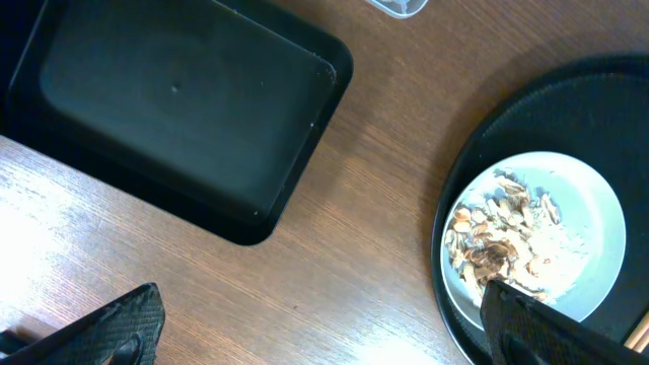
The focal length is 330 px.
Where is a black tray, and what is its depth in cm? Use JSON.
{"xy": [174, 94], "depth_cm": 29.2}
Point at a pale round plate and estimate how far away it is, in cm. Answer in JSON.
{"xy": [549, 171], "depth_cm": 32.2}
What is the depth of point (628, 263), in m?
0.347
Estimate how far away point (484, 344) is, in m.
0.342
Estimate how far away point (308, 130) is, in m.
0.305
